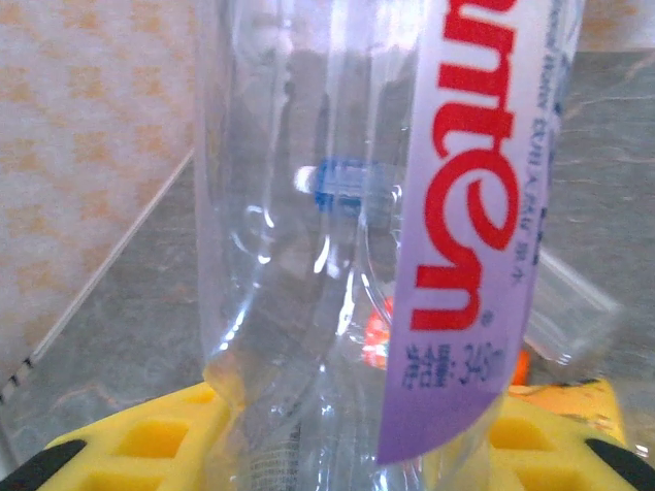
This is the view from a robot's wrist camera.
What's the z-distance of the spot at (587, 78) from the camera, in centimeters? -> 39.7
What's the camera's distance to the spot at (22, 342), in centimeters? -> 64.4
What's the depth to the spot at (102, 425), in centimeters? -> 6.8
